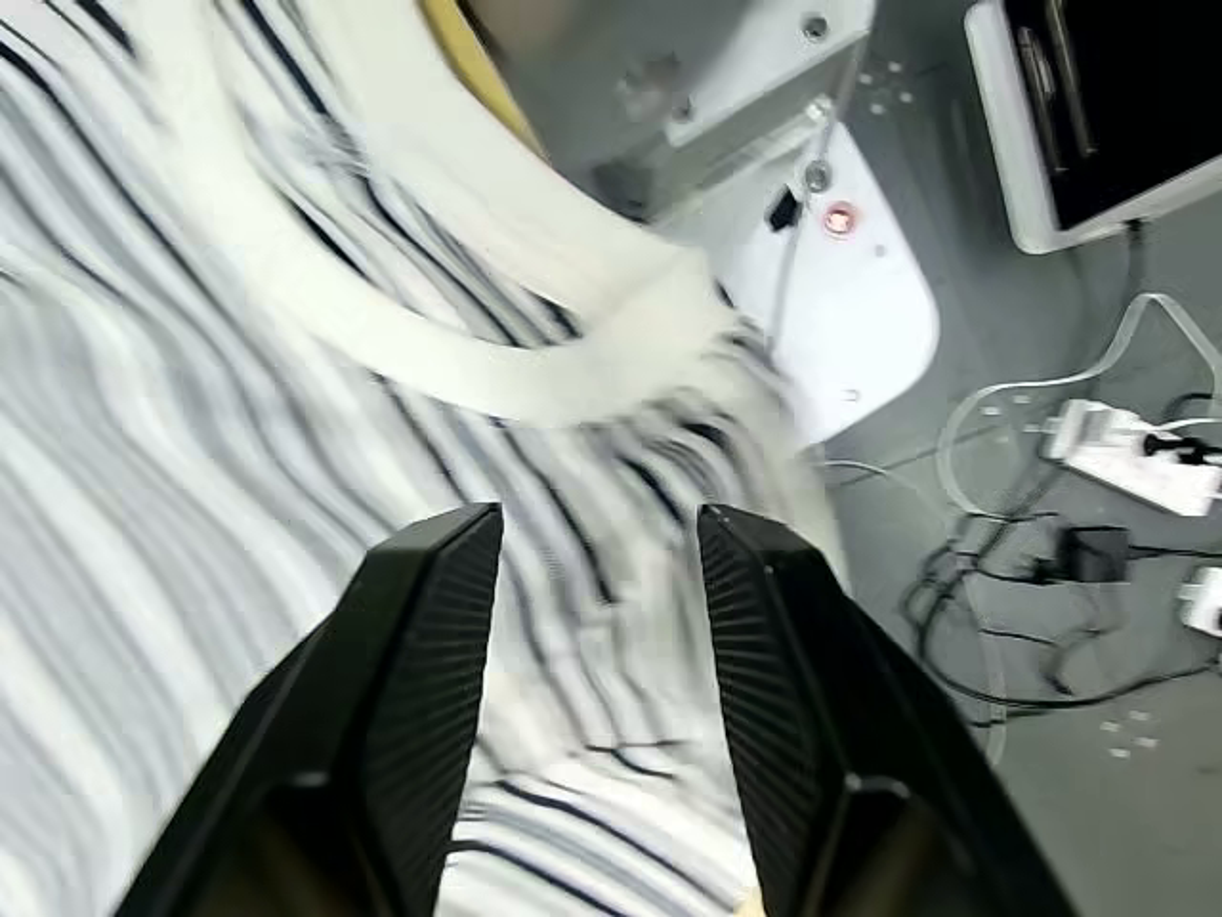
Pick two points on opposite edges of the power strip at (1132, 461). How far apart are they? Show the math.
Physical size: about 10.4 cm
Endpoints: (1121, 489), (1149, 424)
Apparent size = sqrt((1149 - 1121)^2 + (489 - 424)^2) = 71 px
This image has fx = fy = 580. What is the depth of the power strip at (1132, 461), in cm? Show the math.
Distance from the camera = focal length * physical size / apparent size = 580 * 10.4 / 71 = 85.0 cm
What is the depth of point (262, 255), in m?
0.139
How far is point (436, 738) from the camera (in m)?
0.070
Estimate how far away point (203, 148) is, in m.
0.133
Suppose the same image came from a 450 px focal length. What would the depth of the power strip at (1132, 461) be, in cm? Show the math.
Distance from the camera = focal length * physical size / apparent size = 450 * 10.4 / 71 = 65.9 cm
